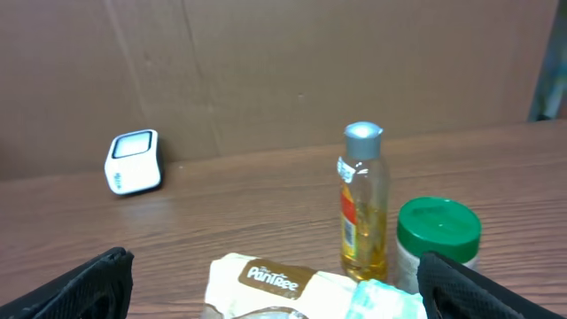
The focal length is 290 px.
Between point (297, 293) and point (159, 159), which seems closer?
point (297, 293)

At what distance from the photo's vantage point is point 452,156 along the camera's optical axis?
514mm

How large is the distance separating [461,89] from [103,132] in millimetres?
767

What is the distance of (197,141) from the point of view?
63.7 cm

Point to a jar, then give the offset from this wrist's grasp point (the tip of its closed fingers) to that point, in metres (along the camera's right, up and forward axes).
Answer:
(438,235), offset (0.129, -0.029, 0.140)

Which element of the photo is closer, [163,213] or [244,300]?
[244,300]

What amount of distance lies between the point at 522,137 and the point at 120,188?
76.1 cm

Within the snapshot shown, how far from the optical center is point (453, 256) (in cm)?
22.7

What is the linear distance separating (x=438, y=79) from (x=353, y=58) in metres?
0.18

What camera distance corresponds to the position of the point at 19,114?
2.076 feet

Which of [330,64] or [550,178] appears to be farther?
[330,64]

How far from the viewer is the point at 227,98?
0.59 metres

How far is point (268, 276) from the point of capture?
29.3 cm

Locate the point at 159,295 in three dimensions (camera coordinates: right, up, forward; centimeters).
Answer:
(-13.7, -15.4, 32.0)

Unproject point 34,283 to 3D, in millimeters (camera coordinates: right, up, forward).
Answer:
(-312, -160, 361)

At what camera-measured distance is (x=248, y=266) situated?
309 mm

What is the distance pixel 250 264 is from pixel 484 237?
0.27 meters

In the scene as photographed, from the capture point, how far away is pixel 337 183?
0.48 meters
